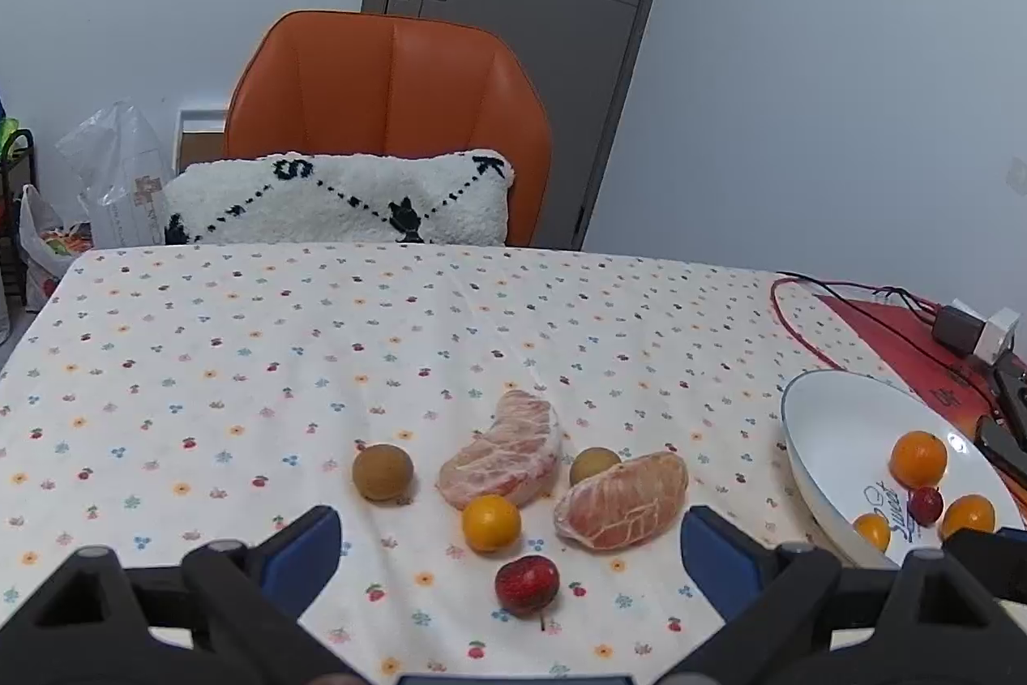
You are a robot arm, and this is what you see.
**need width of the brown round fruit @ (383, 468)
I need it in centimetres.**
roughly 2.7 cm

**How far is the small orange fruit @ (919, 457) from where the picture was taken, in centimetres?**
roughly 33.7 cm

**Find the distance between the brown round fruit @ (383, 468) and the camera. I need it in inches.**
roughly 10.2 in

